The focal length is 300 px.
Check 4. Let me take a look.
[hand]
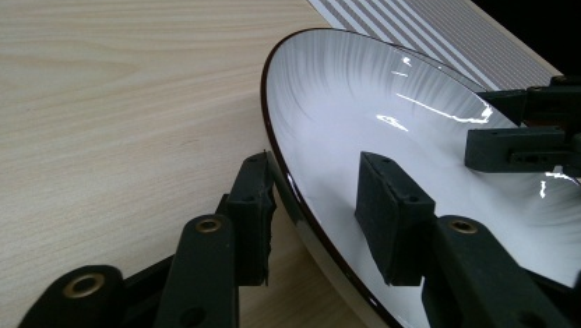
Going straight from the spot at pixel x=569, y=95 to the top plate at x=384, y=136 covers 4 inches.
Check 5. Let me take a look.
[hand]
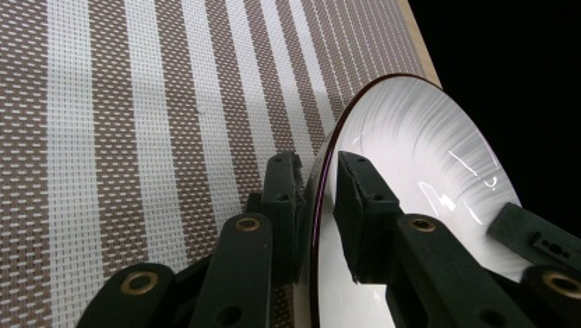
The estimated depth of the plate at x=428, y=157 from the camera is 7 inches.
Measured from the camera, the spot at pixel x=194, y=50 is 5 inches away.
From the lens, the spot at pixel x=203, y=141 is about 4 inches away.
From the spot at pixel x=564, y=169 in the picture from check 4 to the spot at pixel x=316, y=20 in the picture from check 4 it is 8 inches.
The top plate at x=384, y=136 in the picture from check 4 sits 7 inches from the camera.
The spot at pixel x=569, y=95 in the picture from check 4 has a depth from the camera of 7 inches.
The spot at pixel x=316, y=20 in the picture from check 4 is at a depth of 11 inches.
